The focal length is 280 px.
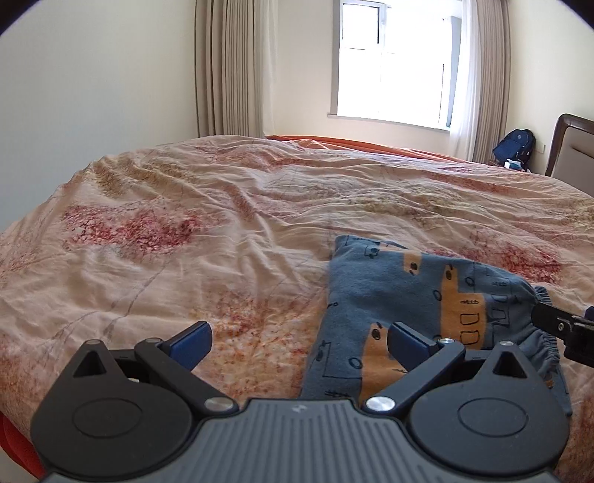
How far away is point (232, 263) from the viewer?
282mm

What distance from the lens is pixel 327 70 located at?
2.207 meters

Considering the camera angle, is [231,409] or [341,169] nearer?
[231,409]

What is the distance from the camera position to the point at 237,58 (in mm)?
2057

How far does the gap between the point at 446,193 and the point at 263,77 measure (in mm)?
2350

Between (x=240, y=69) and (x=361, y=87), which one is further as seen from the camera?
(x=361, y=87)

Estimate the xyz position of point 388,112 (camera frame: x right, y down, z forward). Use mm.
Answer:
(1056, -1743, 2875)

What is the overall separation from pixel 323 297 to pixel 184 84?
264.5 centimetres

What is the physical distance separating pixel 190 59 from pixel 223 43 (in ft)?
1.158

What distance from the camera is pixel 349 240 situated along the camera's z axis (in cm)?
27.7

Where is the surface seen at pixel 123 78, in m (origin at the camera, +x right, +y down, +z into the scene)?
(-1.174, -1.188, 1.248)

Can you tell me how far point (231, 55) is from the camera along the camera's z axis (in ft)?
6.670

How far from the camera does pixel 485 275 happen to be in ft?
0.671

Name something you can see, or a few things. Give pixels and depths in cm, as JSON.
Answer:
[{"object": "bed", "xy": [222, 230], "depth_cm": 33.5}, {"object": "pants", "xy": [419, 297], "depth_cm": 20.0}]

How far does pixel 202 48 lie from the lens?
200.1 cm

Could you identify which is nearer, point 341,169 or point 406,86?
point 341,169

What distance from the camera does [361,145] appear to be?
1.321 m

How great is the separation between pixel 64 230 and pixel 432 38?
3886 mm
